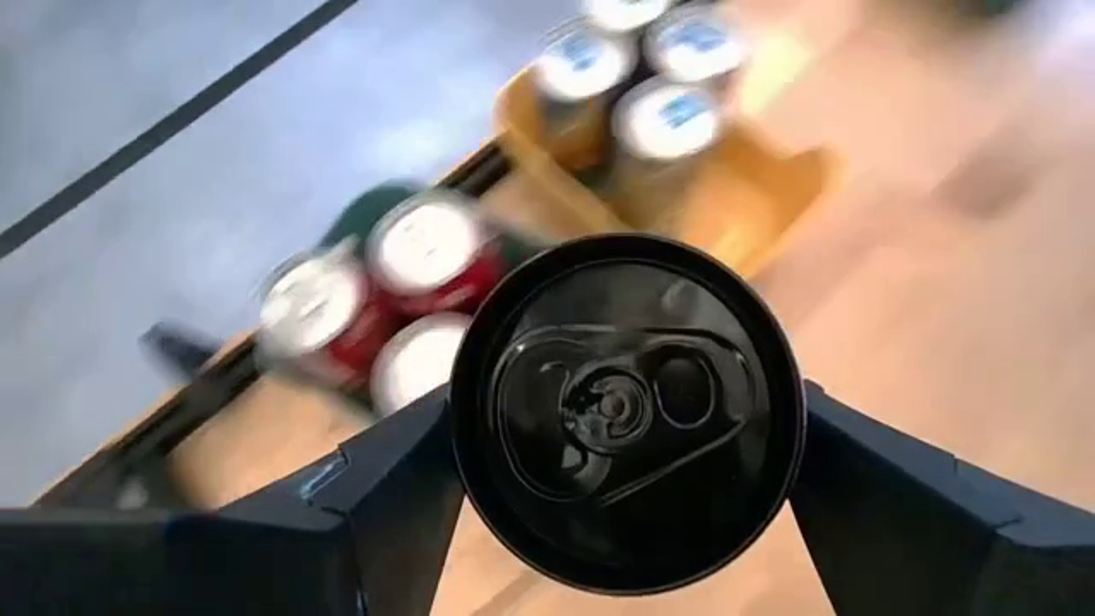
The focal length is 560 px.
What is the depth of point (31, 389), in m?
1.289
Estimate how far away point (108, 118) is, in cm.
153.9
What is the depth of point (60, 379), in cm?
129.3
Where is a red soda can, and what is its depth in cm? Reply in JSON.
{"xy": [432, 250], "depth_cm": 28.5}
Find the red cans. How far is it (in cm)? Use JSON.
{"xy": [385, 281], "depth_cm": 28.2}
